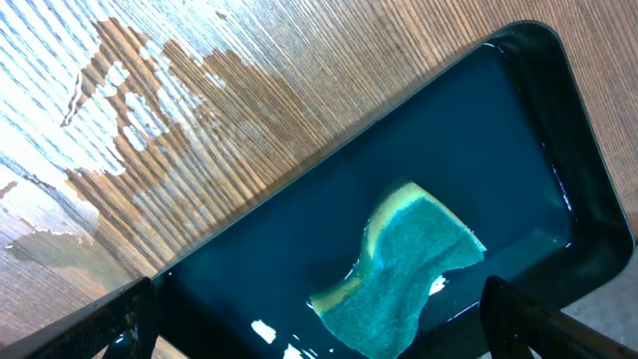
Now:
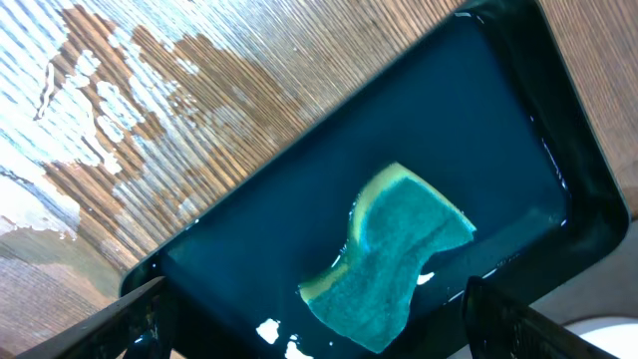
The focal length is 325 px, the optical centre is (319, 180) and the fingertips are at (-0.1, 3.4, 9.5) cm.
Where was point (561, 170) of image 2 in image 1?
[569, 195]
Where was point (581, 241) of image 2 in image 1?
[585, 265]
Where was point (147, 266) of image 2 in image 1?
[164, 275]
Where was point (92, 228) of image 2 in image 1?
[109, 234]
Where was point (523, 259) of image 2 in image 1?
[527, 280]
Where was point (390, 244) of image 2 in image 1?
[404, 262]
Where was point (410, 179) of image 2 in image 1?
[426, 199]
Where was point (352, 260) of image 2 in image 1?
[364, 275]
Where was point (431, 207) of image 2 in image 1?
[445, 228]
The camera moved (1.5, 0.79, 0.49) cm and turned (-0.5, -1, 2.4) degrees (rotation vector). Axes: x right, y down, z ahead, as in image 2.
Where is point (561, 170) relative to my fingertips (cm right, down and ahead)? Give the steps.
Match in image 1: (569, 195)
Lens distortion: small
Corrected for the turn = (569, 195) rotated by (0.5, 1, -2.4) degrees = (578, 182)
Parallax in x = 578 - 561 = 17 px
Pixels from centre = 578 - 319 = 259 px
Depth = (focal length × move right - pixels from centre × move ahead) / parallax = (325 × 1.5 - 259 × 0.49) / 17 = (487.5 - 126.91) / 17 = 360.59 / 17 = 21.2 cm
Right of the camera ≈ 16.1 cm
Down from the camera ≈ -0.7 cm
From the fingertips = (right, down, depth) - fingertips = (16.1, -0.7, 21.2) - (-0.1, 3.4, 9.5) = (16.2, -4.1, 11.7) cm
Would the fingertips close on that exact spot? no
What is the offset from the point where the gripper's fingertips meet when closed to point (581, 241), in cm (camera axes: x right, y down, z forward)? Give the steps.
Match in image 1: (585, 265)
Lens distortion: small
Corrected for the turn = (585, 265) rotated by (0.5, 1, -2.4) degrees = (597, 252)
Parallax in x = 597 - 581 = 16 px
Pixels from centre = 597 - 319 = 278 px
Depth = (focal length × move right - pixels from centre × move ahead) / parallax = (325 × 1.5 - 278 × 0.49) / 16 = (487.5 - 136.22) / 16 = 351.28 / 16 = 22.0 cm
Right of the camera ≈ 18.0 cm
Down from the camera ≈ 4.2 cm
From the fingertips = (right, down, depth) - fingertips = (18.0, 4.2, 22.0) - (-0.1, 3.4, 9.5) = (18.1, 0.8, 12.5) cm
Would the fingertips close on that exact spot? no
